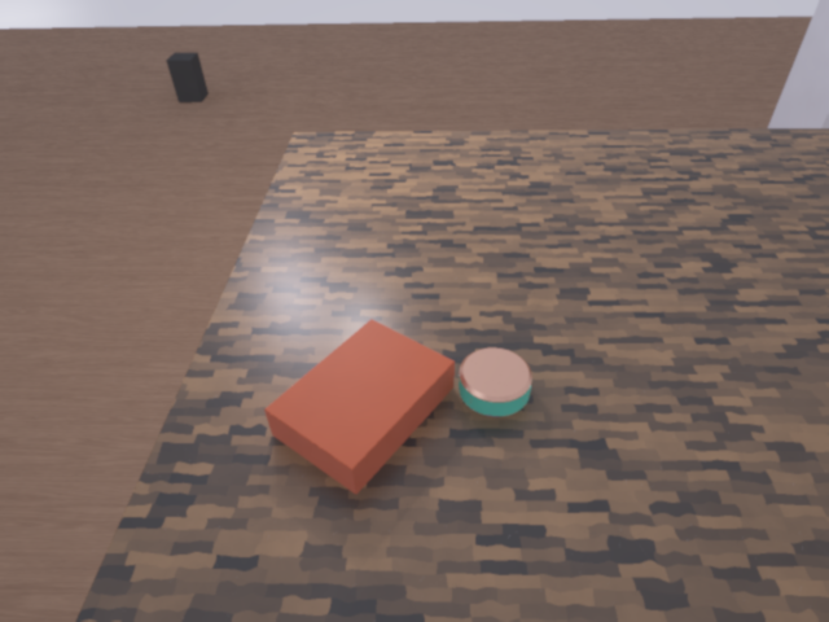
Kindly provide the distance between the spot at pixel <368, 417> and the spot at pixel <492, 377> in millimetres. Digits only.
154

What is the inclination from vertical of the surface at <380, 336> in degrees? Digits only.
90

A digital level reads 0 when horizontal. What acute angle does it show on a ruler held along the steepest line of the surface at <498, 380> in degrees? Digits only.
0

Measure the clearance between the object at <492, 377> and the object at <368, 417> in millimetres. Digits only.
6

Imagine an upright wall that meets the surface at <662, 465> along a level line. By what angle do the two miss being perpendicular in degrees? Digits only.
0

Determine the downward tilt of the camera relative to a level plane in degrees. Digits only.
42

